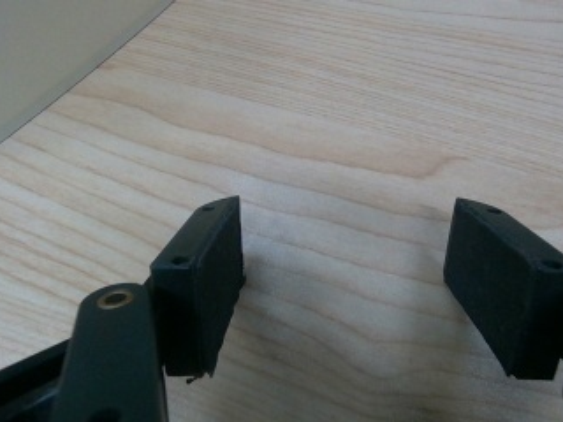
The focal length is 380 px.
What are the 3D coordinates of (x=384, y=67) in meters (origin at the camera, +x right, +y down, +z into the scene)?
(0.040, -0.056, 0.147)

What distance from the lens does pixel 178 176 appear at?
128mm

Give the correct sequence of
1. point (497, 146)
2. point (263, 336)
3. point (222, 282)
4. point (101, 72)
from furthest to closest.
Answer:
1. point (101, 72)
2. point (497, 146)
3. point (263, 336)
4. point (222, 282)

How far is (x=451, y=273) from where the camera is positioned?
0.329ft

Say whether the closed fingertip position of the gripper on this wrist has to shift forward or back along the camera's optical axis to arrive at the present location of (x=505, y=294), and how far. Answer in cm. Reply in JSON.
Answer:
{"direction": "back", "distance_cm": 4.2}

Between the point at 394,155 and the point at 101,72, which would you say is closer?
the point at 394,155

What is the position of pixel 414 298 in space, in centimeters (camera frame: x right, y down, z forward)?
(3.6, 2.4, 10.2)

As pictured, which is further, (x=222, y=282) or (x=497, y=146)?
(x=497, y=146)

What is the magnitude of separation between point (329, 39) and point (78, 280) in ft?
0.420

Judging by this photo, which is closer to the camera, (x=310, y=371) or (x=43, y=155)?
(x=310, y=371)

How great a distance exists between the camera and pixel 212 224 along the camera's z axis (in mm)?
80

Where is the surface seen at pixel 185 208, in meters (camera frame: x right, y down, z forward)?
(-0.030, -0.001, 0.122)

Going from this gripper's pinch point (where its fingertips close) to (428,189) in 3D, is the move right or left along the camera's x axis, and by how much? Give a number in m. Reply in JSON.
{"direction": "right", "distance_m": 0.030}

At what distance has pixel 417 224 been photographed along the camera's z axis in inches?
4.45

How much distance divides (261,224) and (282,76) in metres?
0.065

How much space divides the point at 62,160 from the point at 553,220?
160 mm

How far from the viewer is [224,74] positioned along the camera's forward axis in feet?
0.495

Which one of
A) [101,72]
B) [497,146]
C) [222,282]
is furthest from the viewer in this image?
[101,72]

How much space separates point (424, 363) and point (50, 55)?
16.8 centimetres

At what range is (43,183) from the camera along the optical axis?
0.130 m

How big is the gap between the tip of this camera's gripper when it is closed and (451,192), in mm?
40

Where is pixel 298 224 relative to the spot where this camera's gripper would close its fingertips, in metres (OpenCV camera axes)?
(-0.011, -0.002, 0.004)

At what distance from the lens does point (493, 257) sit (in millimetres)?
73

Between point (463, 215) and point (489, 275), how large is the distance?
0.050 feet

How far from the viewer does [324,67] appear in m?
0.149

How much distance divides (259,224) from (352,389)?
0.172ft

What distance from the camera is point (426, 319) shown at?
0.099 metres
